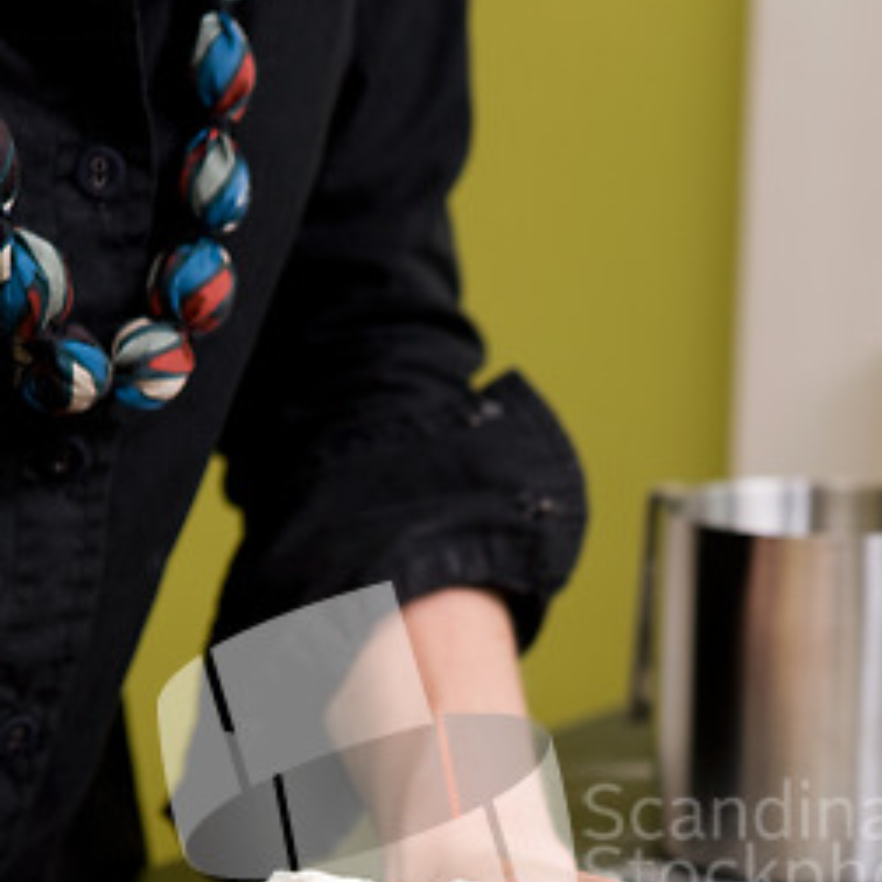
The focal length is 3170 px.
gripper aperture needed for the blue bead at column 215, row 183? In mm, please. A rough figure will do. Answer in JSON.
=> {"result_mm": 20}
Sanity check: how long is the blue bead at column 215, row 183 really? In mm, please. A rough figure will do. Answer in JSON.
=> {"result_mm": 31}
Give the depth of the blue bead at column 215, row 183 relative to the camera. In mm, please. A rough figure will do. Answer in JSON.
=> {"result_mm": 944}
